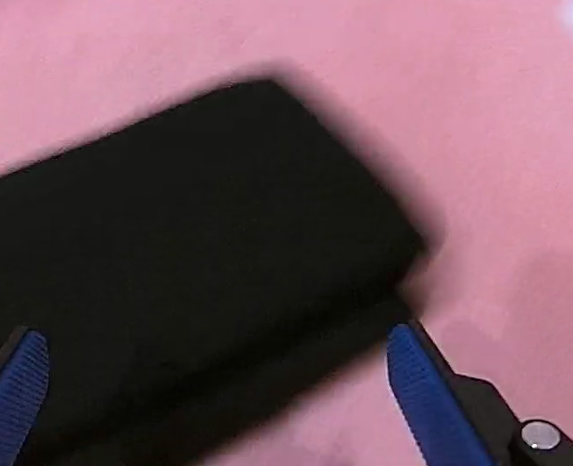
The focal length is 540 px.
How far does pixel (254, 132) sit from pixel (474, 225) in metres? 0.080
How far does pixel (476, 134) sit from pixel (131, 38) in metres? 0.182
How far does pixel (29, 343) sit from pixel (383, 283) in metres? 0.095
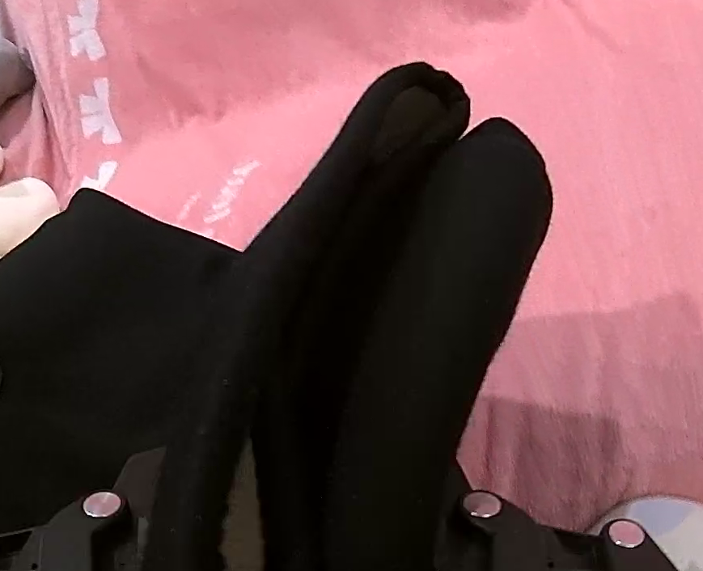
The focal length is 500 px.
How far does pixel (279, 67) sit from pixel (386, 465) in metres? 0.646
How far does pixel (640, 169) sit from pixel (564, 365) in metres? 0.154
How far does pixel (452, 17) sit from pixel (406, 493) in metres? 0.595
